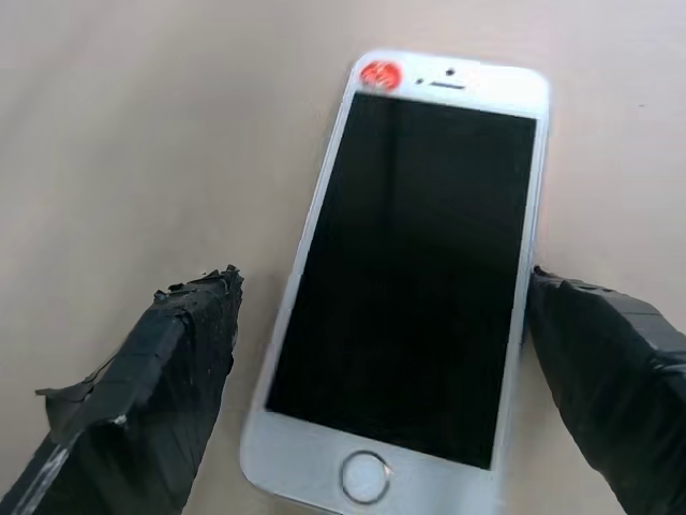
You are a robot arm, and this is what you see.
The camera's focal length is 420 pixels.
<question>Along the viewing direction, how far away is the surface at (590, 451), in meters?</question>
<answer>0.072</answer>
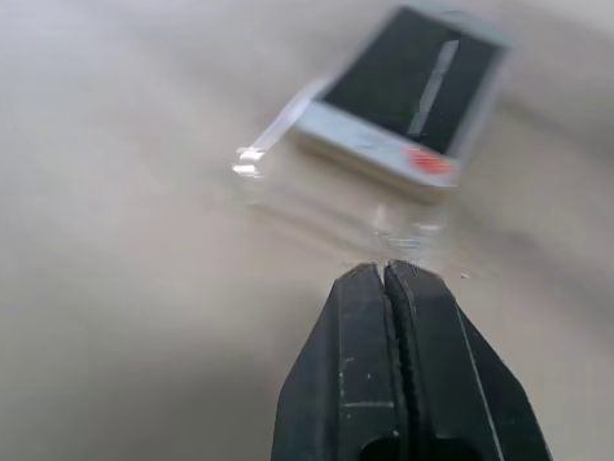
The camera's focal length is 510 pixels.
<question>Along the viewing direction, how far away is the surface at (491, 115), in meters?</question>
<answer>0.179</answer>
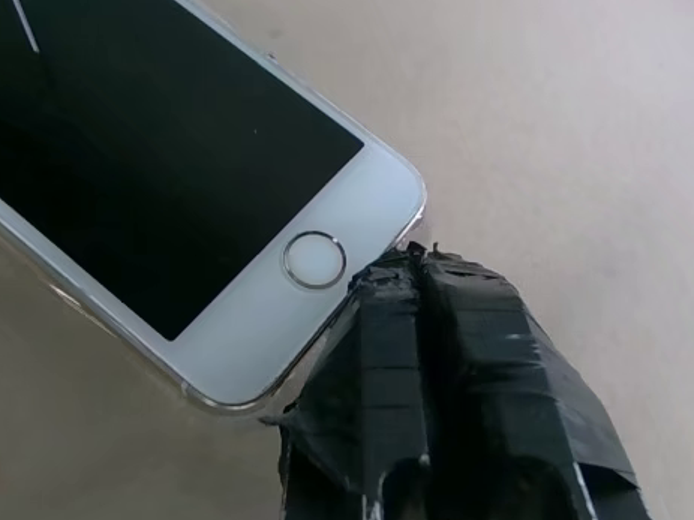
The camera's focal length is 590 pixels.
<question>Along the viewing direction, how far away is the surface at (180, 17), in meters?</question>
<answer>0.115</answer>
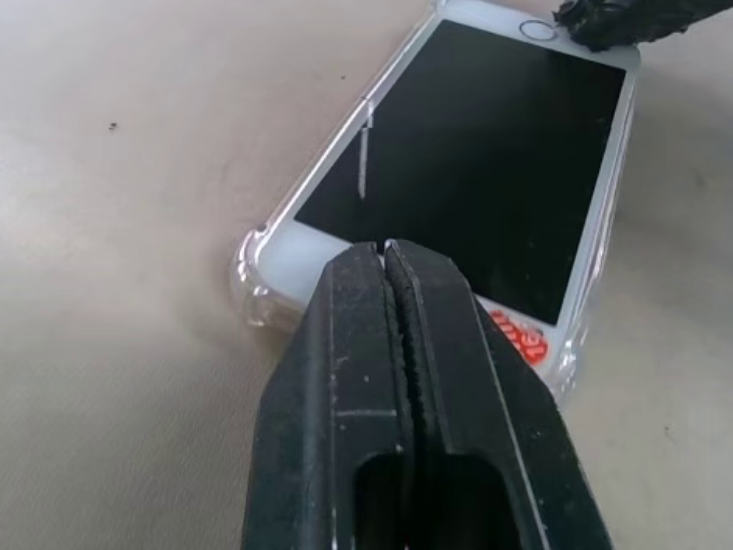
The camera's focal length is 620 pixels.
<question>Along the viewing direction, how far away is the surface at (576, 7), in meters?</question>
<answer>0.163</answer>
